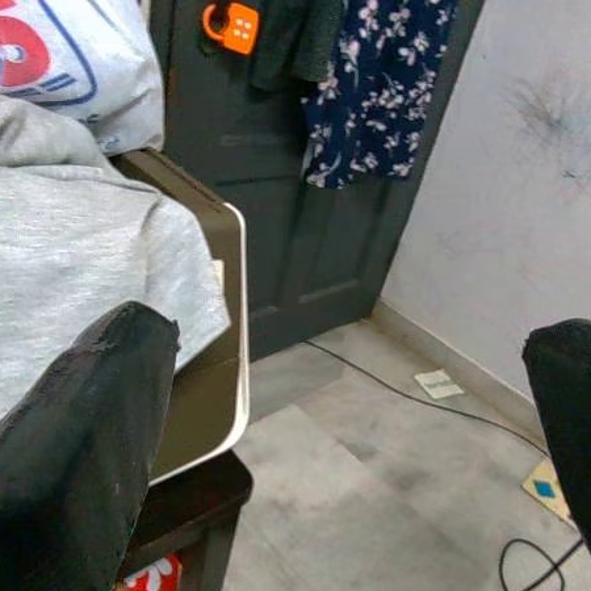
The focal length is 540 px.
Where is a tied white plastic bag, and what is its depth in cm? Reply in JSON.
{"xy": [79, 58], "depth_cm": 37.0}
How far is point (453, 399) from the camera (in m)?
1.380
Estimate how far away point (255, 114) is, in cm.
94.2
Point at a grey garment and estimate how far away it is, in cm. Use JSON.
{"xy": [21, 237], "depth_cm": 27.5}
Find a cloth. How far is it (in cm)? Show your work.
Location: (301, 29)
Endpoints: (259, 37), (331, 50)
Span in the image = √((331 − 259)² + (50 − 37)²) = 73 px
Actual span ≈ 11.8 cm
Distance from the camera = focal length × actual span / span in the image = 540 × 11.8 / 73 = 87.3 cm
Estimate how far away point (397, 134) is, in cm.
112.1
